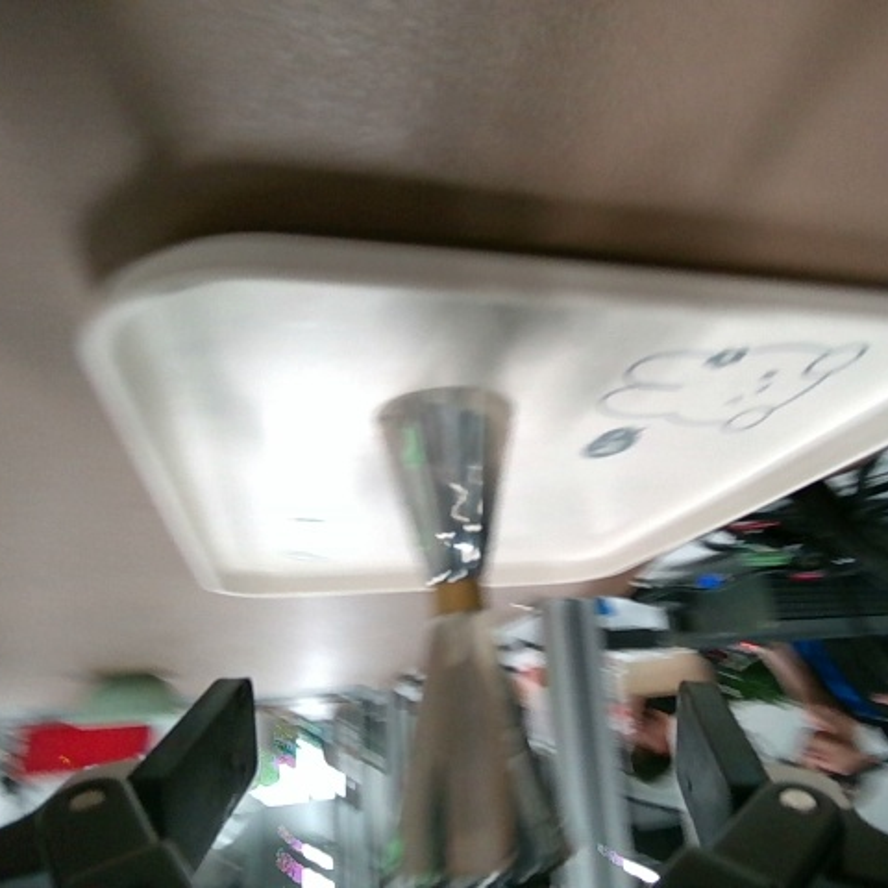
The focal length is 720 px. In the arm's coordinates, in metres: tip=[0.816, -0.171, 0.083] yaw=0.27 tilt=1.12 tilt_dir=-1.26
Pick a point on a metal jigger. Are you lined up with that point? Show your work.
Metal jigger: pixel (478, 814)
Going straight down, the gripper lands at: (438, 403)
Offset right in the picture ≈ 0.000 m
Offset up in the picture ≈ -0.006 m
Picture right, in the arm's axes = (cos(yaw), sin(yaw)) = (cos(0.27), sin(0.27)) = (0.964, 0.267)
Picture up, in the arm's axes = (-sin(yaw), cos(yaw)) = (-0.267, 0.964)
Move = offset right × picture right + offset up × picture up = 0.000 × (0.964, 0.267) + (-0.006) × (-0.267, 0.964) = (0.002, -0.006) m
Target = tip + move = (0.816, -0.171) + (0.002, -0.006) = (0.818, -0.177) m
Length of the move = √(0.002² + (-0.006)²) = 0.006 m
Lined up (within 0.02 m)? 0.006 < 0.02, so yes
